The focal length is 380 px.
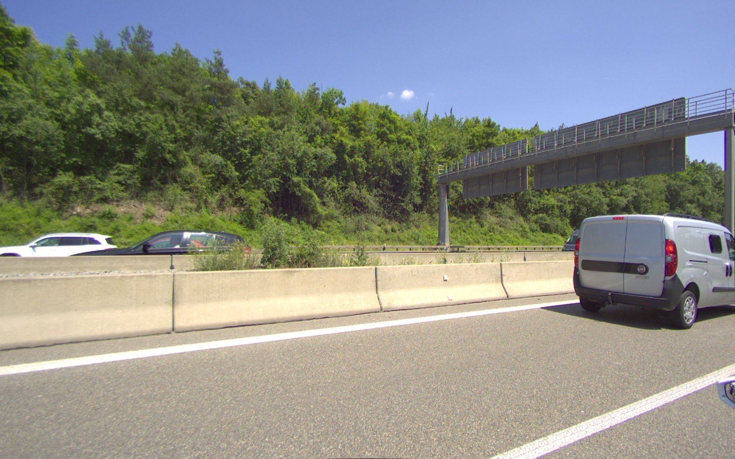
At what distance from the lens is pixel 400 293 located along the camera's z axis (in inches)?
293

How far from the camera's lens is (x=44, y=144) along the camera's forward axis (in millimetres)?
28478

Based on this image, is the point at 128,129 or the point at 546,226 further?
the point at 546,226

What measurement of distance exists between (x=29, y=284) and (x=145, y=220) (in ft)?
91.2

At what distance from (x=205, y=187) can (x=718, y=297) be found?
3475 centimetres

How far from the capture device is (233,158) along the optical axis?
38729 mm

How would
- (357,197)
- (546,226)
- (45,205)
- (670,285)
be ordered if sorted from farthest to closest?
(546,226)
(357,197)
(45,205)
(670,285)

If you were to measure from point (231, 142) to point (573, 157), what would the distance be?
28327 mm

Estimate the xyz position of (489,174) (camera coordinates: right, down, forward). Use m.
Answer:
(10.42, -4.81, 32.86)

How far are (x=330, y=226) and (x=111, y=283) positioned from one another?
3094 cm

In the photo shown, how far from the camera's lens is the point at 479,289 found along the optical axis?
861 centimetres

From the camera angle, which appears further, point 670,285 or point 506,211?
point 506,211

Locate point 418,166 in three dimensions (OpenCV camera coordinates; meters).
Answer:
(5.88, -7.57, 45.41)

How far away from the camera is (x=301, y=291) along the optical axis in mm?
6569

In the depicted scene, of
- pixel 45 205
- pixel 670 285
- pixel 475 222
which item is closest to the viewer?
pixel 670 285

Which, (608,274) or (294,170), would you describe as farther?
(294,170)

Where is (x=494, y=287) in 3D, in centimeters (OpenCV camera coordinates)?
(294, 125, 890)

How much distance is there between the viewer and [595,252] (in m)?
6.61

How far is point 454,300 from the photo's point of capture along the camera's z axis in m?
8.10

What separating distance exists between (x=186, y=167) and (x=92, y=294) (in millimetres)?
32468

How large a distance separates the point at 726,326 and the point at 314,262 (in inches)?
296

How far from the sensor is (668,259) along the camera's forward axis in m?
6.10

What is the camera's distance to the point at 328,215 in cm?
3688
